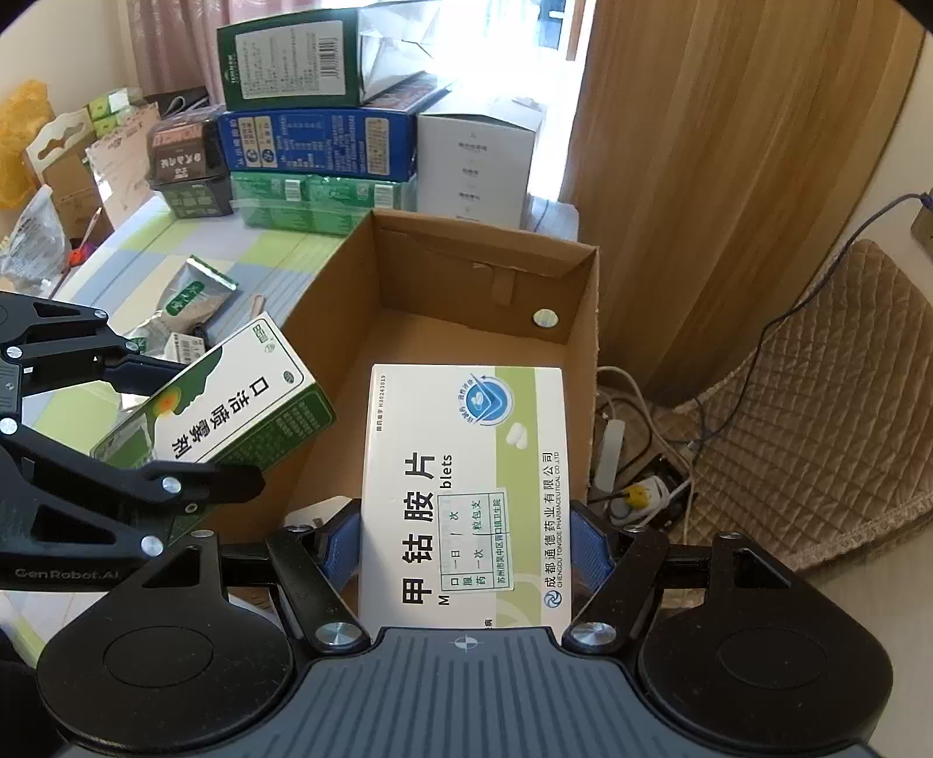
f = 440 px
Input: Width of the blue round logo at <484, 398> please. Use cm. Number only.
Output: 1.6
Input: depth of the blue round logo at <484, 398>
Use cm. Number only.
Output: 12.8
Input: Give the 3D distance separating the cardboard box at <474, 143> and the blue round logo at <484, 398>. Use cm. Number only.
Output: 34.3
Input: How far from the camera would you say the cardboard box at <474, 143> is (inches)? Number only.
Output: 14.3
